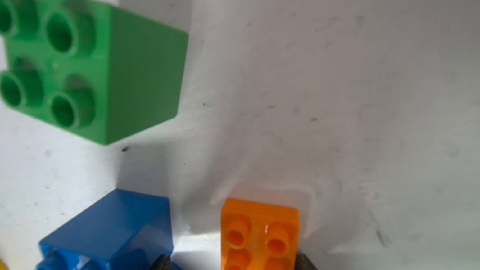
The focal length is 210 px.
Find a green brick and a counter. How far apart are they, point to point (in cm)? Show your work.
Green brick: pixel (86, 58), depth ≈ 4.8 cm
Counter: pixel (383, 90), depth ≈ 6.9 cm
Difference across the image ≈ 8.4 cm
Depth difference = 6.9 - 4.8 = 2.1 cm
Straight-line distance = sqrt(difference across the image^2 + depth difference^2) = sqrt(8.4^2 + 2.1^2) = 8.7 cm
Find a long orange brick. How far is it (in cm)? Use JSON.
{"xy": [258, 268], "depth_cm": 8.5}
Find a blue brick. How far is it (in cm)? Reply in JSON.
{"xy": [112, 252], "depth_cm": 7.2}
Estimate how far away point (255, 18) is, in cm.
7.1
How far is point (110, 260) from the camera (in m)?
0.070
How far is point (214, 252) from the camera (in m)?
0.107
